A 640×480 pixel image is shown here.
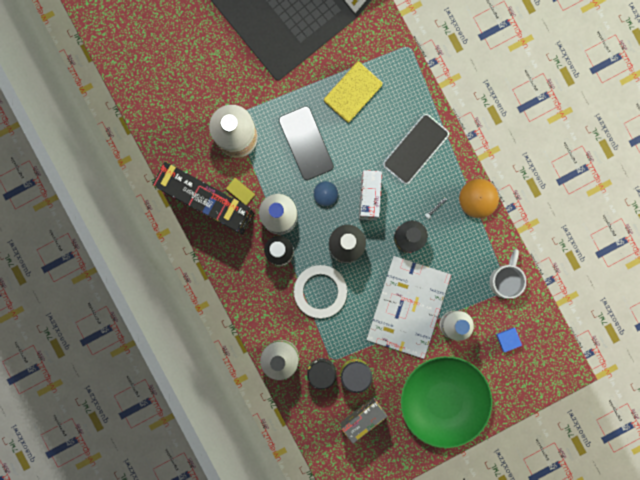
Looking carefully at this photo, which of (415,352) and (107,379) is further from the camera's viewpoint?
(107,379)

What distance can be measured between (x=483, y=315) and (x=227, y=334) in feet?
3.57

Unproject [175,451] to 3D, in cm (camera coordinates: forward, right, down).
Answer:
(454.9, -38.5, 56.3)

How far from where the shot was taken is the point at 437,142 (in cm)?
365.3

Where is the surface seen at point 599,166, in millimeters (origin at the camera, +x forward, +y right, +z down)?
(4572, 748, -197)

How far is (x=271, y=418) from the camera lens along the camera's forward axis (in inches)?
179.19

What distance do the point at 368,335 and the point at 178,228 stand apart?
3.513 feet

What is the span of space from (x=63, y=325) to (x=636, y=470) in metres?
1.57

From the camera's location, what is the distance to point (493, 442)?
14.926 ft

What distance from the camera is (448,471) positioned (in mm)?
4547

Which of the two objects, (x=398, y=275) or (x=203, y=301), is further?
(x=203, y=301)

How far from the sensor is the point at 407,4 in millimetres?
4585

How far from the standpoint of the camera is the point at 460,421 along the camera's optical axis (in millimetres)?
3638

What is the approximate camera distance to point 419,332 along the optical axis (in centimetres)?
364.0

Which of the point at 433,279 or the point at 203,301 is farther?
the point at 203,301

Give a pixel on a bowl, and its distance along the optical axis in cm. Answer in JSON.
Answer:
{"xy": [446, 402], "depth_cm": 364.1}

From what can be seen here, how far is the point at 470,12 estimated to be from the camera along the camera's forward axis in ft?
15.04

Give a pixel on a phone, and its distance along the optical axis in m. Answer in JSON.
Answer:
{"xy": [306, 143], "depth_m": 3.653}

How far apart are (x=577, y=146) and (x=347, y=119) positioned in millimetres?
1137
